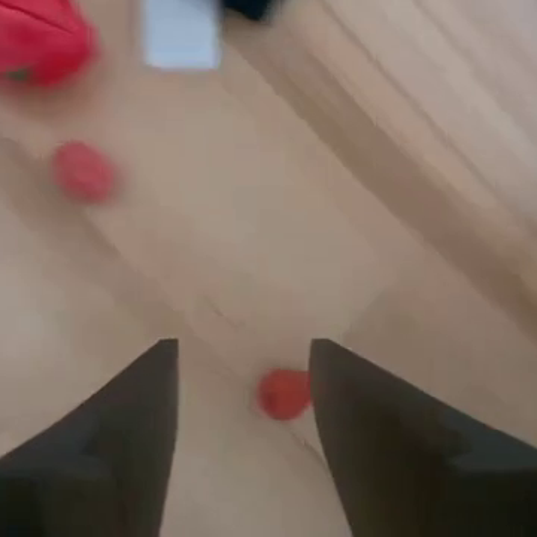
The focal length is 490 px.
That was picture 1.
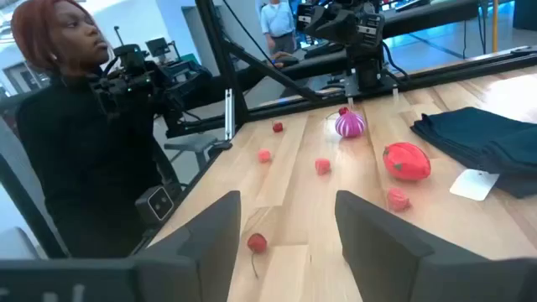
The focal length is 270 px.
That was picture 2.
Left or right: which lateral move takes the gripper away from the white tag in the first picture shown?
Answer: right
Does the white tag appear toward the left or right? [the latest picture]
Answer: right
